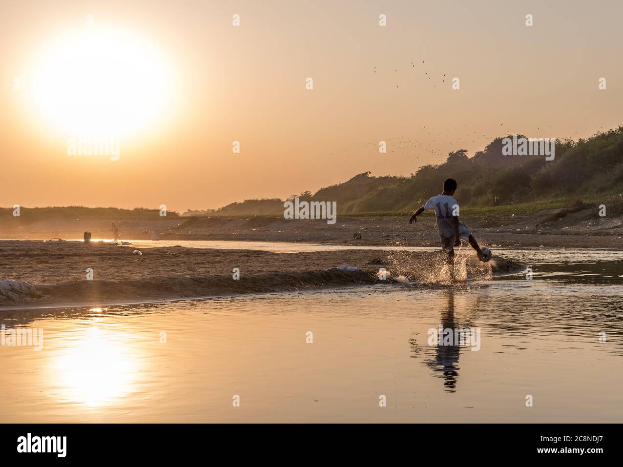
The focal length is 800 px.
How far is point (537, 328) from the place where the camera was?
35.7 ft

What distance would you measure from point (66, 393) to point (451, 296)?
10.1 meters

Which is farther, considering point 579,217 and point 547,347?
point 579,217

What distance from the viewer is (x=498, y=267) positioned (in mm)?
22463

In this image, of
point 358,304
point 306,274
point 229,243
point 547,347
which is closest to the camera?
point 547,347

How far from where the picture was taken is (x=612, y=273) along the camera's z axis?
837 inches

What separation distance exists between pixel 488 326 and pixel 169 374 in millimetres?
5205

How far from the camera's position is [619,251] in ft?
110

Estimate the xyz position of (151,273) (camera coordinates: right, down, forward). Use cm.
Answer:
(-417, 103, 2080)

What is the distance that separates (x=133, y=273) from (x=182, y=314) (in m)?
8.33

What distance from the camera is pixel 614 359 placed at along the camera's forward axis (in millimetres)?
8482

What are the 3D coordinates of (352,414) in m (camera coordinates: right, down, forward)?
(0.32, 1.38, 6.11)

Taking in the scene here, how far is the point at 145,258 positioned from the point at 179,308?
14.3m

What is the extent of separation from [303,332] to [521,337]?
9.18 feet

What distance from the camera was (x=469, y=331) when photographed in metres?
10.6

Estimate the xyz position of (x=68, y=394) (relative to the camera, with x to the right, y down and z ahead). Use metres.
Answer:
(-2.04, 1.35, 6.70)

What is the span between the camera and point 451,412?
616cm

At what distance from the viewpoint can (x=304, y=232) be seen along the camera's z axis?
60.7m

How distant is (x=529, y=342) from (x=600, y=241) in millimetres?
31620

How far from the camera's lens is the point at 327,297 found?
1574cm

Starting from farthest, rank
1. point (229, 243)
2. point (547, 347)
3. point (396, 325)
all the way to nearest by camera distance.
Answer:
point (229, 243)
point (396, 325)
point (547, 347)
